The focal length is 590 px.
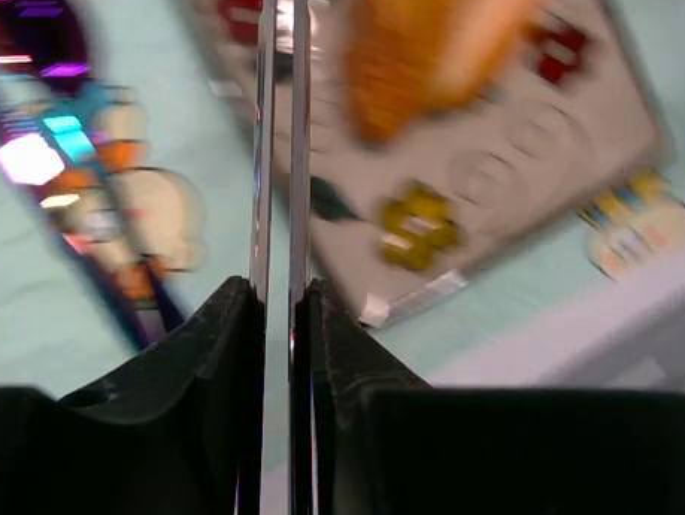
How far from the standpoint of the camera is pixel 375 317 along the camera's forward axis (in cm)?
31.0

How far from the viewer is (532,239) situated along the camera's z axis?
13.65 inches

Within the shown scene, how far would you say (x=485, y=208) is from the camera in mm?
326

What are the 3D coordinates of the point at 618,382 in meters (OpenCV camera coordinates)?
(0.168, 0.076, 0.372)

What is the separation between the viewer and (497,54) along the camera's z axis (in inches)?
11.08

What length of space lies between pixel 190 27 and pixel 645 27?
10.53 inches

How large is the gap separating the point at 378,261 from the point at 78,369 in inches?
6.44

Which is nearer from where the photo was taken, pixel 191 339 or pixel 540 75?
pixel 191 339

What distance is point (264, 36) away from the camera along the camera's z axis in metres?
0.29

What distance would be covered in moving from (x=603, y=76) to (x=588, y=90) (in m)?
0.01

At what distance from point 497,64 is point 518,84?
45 millimetres

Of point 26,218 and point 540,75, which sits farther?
point 540,75

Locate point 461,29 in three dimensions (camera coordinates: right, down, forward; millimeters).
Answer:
(55, -105, 268)

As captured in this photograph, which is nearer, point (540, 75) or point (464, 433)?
point (464, 433)

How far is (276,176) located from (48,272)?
4.90 inches

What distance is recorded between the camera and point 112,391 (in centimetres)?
7.8

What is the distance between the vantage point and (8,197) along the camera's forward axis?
27.7 centimetres

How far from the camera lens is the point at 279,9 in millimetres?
290

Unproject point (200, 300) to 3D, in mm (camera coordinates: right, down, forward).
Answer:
(-74, 22, 304)

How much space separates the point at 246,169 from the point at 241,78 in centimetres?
4.7

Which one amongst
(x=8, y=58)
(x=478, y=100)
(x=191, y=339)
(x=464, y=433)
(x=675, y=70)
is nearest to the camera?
(x=464, y=433)

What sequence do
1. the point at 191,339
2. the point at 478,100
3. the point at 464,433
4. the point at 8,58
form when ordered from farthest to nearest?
the point at 478,100 → the point at 8,58 → the point at 191,339 → the point at 464,433

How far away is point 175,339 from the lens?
0.328 feet
